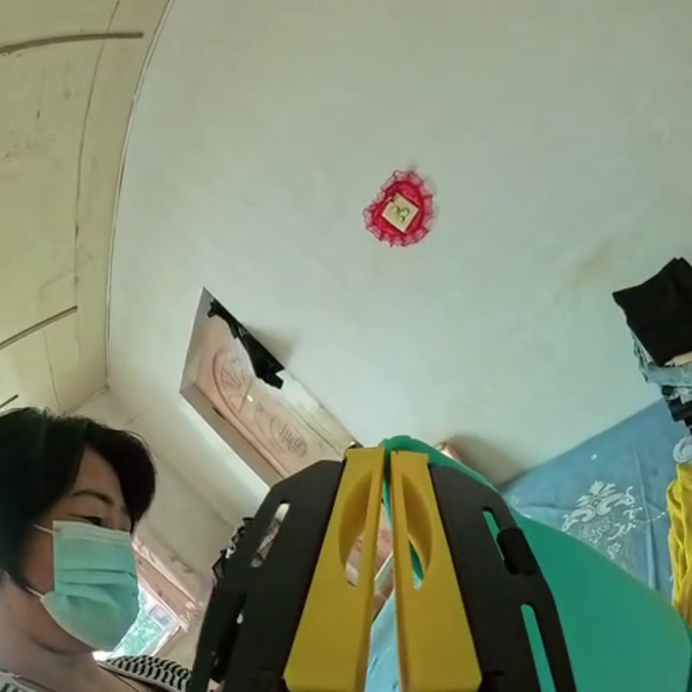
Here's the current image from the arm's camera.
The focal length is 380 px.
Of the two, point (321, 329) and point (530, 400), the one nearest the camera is point (530, 400).
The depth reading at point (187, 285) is 207cm.
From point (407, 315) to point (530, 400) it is 53cm.
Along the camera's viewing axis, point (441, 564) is 7cm out.
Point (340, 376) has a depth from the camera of 168cm.
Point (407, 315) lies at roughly 139cm from the camera.
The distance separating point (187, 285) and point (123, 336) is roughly 116cm.
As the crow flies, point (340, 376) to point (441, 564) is 161cm.
